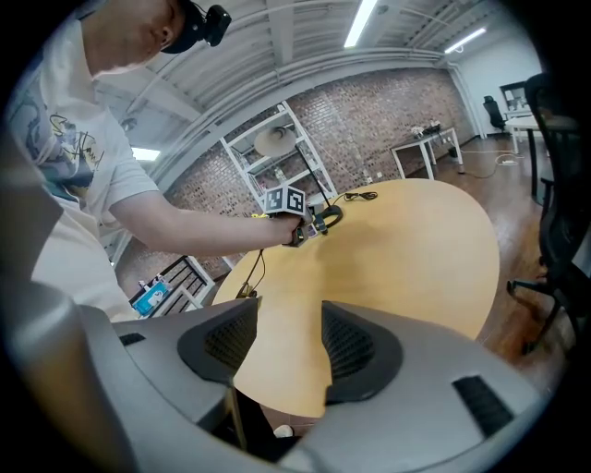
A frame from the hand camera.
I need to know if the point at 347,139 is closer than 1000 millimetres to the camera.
no

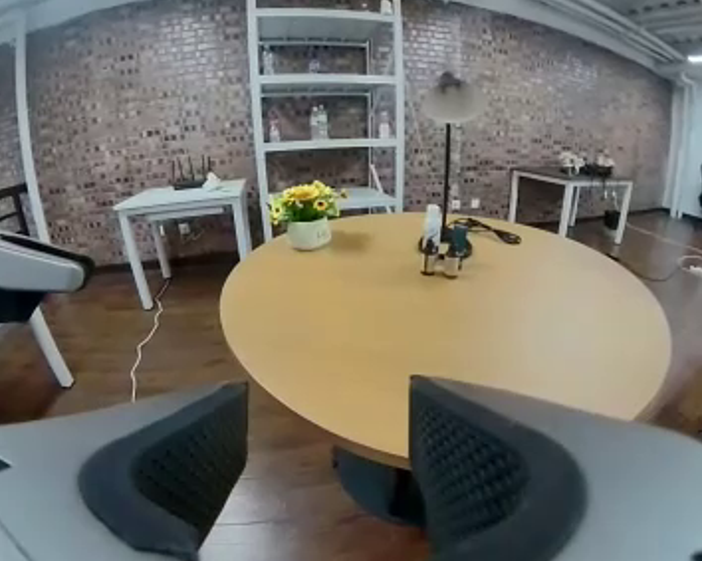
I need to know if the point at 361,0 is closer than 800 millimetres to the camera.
no

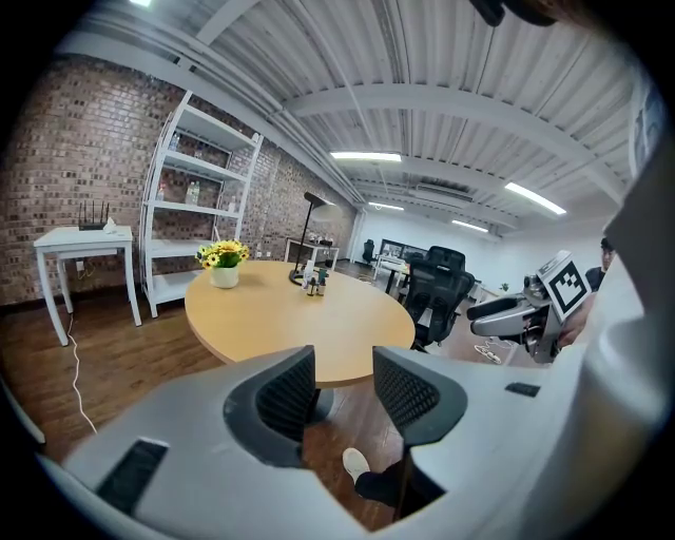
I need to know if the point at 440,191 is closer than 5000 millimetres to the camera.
yes

